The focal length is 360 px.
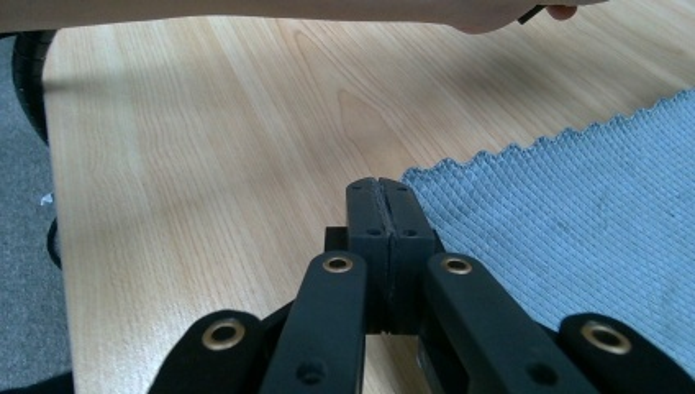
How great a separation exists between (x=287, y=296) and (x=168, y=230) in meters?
0.06

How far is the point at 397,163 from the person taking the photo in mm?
168

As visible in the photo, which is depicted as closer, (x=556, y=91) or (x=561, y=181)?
(x=561, y=181)

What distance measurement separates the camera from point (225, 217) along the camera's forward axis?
14.8 cm

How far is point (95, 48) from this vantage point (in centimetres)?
20.0

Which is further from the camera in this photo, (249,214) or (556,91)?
(556,91)

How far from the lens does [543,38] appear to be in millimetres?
233

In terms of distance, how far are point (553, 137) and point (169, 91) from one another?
202mm

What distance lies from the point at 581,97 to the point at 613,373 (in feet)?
0.66

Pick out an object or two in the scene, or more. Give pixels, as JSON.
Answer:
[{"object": "forearm", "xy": [286, 9]}]

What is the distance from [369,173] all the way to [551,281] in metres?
0.08

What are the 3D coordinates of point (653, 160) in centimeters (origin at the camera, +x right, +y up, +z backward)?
(14.9, 1.8, -17.2)

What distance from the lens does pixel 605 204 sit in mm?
156

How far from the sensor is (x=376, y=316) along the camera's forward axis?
79 mm

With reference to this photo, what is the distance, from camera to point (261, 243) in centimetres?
14.2

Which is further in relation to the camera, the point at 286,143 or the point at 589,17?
the point at 589,17

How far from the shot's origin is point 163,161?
0.16 meters

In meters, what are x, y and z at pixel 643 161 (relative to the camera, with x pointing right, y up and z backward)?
(0.144, 0.017, -0.171)
